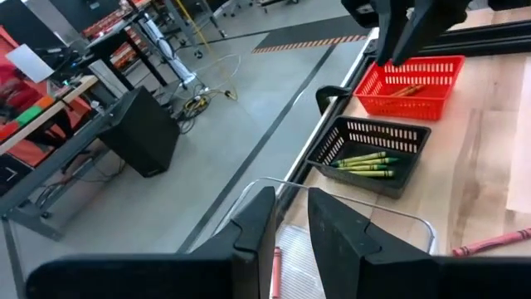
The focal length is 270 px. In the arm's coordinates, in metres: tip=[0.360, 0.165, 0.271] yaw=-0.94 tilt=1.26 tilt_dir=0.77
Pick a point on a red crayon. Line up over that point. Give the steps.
Red crayon: at (518, 236)
Where the gripper would land: below the image
Offset right in the image: about 0.169 m
Offset up in the image: about 0.092 m
Image right, in the arm's axes = (cos(yaw), sin(yaw)) = (cos(-0.94), sin(-0.94)) = (0.590, -0.808)
Image up, in the arm's axes = (-sin(yaw), cos(yaw)) = (0.808, 0.590)
Move = offset right * image right + offset up * image up = 0.169 * (0.590, -0.808) + 0.092 * (0.808, 0.590) = (0.174, -0.082) m
New position = tip + move = (0.360, 0.165) + (0.174, -0.082) = (0.534, 0.083) m
Distance to move = sqrt(0.174^2 + (-0.082)^2) = 0.192 m
Lined up before the move (within 0.02 m)? 0.192 >= 0.02, so no
